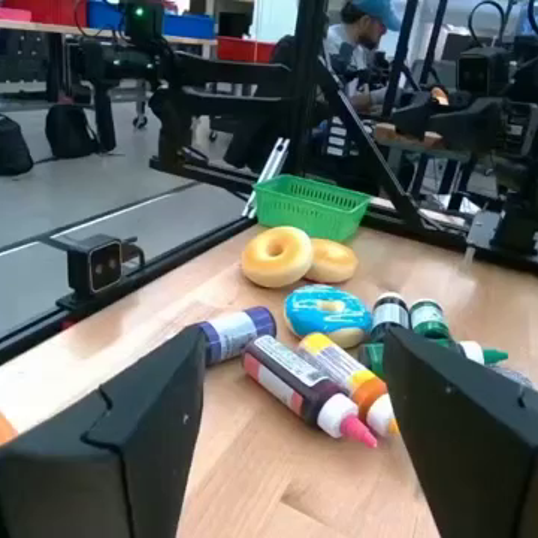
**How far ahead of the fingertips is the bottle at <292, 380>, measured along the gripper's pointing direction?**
Approximately 20.3 cm

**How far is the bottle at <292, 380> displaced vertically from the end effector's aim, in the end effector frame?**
Down 14.5 cm

